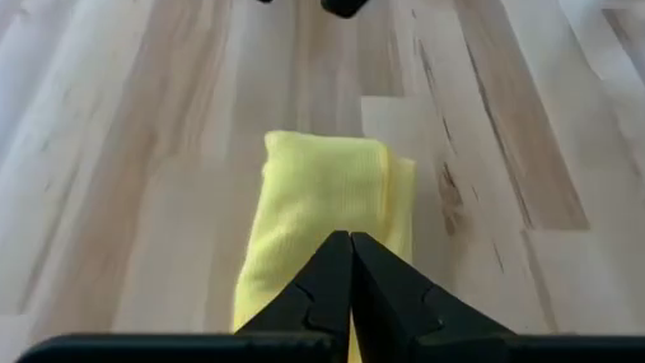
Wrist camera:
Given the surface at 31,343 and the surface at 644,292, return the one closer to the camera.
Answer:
surface at 31,343
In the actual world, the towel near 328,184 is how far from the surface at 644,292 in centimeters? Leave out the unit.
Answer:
18.5
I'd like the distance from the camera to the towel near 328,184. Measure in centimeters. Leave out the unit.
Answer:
21.0
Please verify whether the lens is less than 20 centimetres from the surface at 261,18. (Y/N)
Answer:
N
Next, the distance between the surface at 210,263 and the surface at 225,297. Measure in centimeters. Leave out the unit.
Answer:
2.1
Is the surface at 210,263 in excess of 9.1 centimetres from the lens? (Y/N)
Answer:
Y
